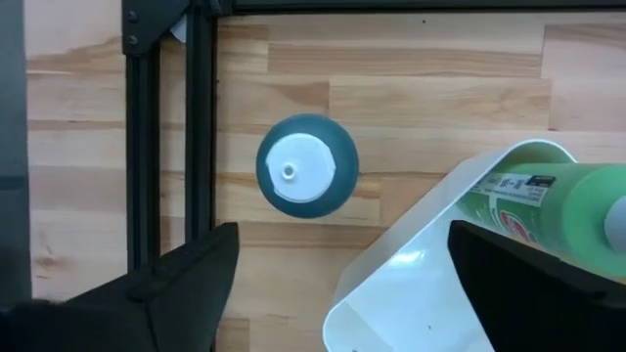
Forward gap along the tool axis between gripper tips and the black frame rail located at [151, 16]? Answer in a sentence. Counting only the direction the gripper points, the black frame rail located at [151, 16] is ahead of the jaw tips by 19.8 centimetres.
So if I just push forward from here, do I pass within 1 centimetre of the white cap located at [298, 160]? Nope.
Left/right offset of the black frame rail located at [151, 16] with respect to the end effector? Answer in a sentence. For the fingers to line up with the black frame rail located at [151, 16], the hand should shift 15.0 centimetres to the left.
